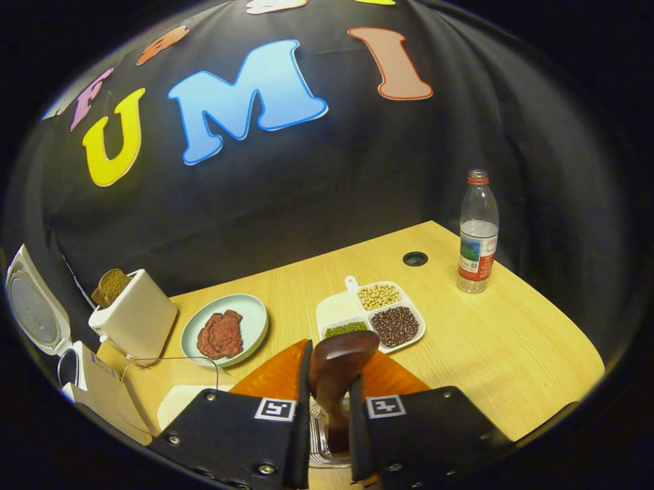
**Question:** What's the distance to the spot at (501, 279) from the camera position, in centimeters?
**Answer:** 29

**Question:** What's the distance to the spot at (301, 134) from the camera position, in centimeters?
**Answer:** 37

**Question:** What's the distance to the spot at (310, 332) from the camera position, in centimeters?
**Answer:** 32

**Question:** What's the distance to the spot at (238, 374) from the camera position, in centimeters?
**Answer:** 27

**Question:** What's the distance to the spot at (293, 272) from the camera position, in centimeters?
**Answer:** 47

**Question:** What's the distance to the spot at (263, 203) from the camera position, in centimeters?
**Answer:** 42

